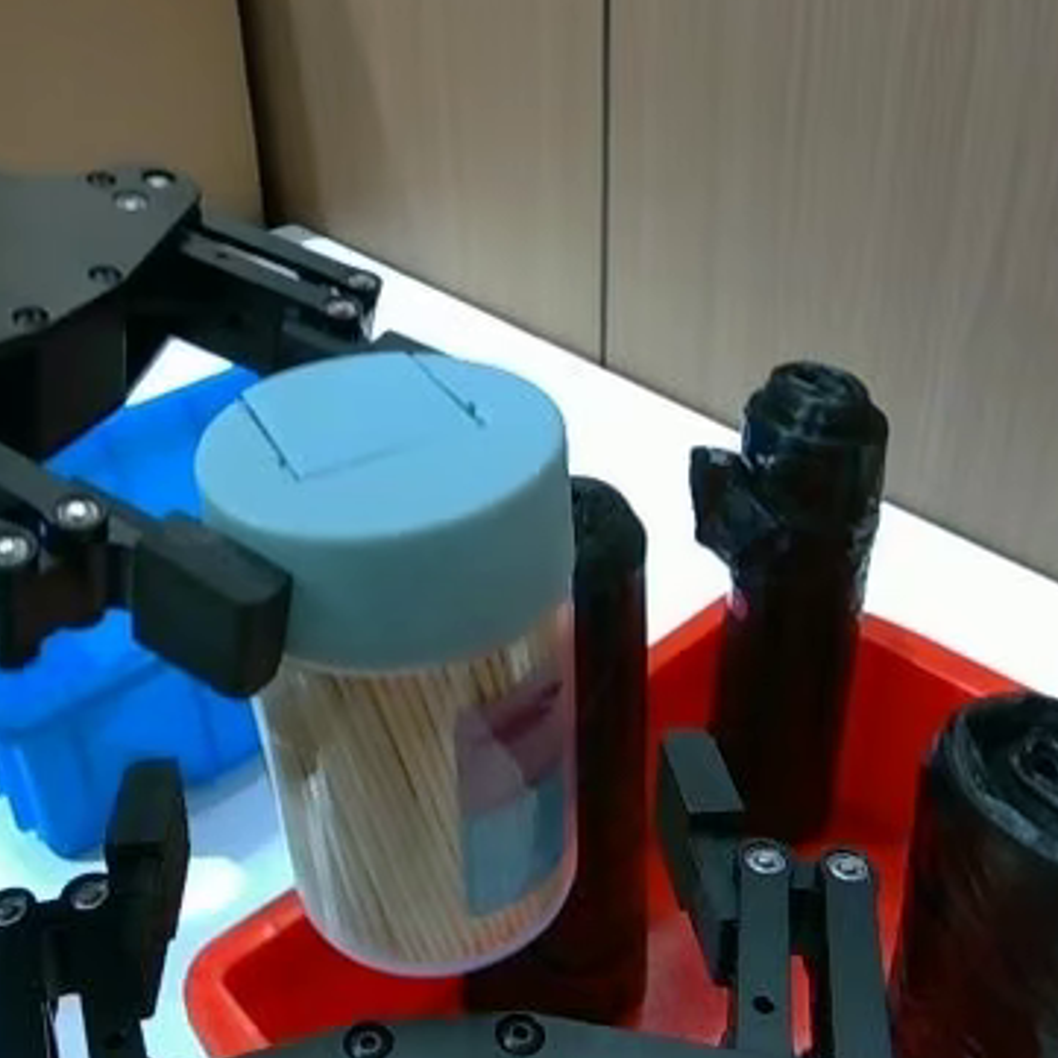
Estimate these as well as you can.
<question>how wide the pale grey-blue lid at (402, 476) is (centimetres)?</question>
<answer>4.4 centimetres</answer>
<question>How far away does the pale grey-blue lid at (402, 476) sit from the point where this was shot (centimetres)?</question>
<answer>14.2 centimetres</answer>
